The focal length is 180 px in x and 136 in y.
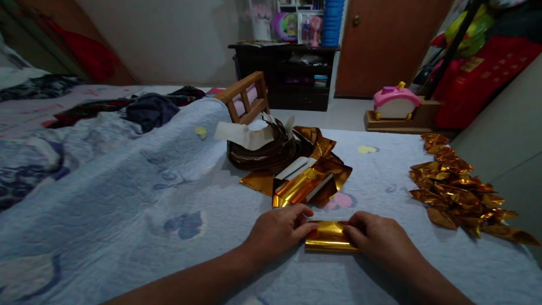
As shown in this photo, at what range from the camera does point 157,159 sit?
460 millimetres

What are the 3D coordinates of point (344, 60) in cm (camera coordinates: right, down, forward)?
(80.6, -132.6, 196.1)

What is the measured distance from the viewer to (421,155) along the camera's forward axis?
0.436m

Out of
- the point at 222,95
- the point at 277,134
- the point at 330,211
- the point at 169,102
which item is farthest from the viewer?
the point at 222,95

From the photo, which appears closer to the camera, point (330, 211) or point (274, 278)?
point (274, 278)

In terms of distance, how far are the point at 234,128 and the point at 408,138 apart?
0.510 m

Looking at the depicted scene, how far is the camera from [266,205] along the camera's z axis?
36.2 cm

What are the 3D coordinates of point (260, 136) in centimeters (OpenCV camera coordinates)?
(-2.2, -5.0, 46.9)

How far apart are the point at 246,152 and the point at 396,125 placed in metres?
1.029

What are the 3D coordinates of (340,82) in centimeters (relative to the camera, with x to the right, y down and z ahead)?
(84.9, -112.6, 216.0)

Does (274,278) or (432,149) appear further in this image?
(432,149)

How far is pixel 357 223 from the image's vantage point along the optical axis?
26.8 cm

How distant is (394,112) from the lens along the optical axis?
0.951 metres

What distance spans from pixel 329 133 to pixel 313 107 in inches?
57.63

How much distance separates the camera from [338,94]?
7.570 feet

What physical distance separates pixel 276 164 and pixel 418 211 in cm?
32.2

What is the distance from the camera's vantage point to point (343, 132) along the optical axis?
1.884 feet

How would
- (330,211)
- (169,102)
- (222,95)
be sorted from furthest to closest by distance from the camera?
1. (222,95)
2. (169,102)
3. (330,211)

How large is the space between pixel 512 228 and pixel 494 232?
2.7 cm

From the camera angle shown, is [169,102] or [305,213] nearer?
[305,213]

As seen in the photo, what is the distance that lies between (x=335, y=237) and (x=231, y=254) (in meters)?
0.170

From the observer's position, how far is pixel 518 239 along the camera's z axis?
0.213m

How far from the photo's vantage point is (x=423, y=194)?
312 mm
